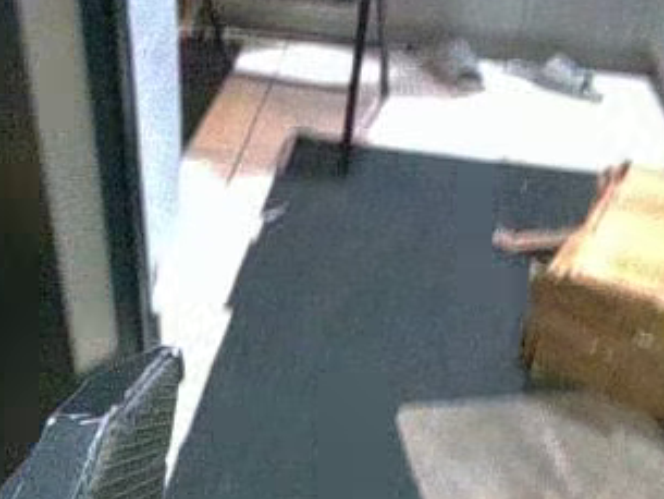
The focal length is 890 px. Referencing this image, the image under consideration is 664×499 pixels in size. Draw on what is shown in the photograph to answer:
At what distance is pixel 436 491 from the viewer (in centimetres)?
112.0

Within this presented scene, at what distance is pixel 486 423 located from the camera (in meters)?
1.220

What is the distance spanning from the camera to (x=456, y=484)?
1128 millimetres

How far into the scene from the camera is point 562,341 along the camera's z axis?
125.4cm

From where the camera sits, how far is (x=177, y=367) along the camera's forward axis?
0.364 ft

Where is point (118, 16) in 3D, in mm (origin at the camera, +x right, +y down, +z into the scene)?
(-239, -261, 1002)

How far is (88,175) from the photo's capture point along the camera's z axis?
1.061m

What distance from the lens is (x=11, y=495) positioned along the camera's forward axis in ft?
0.255

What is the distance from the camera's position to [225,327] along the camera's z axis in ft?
4.431

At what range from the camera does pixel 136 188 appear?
1.116m
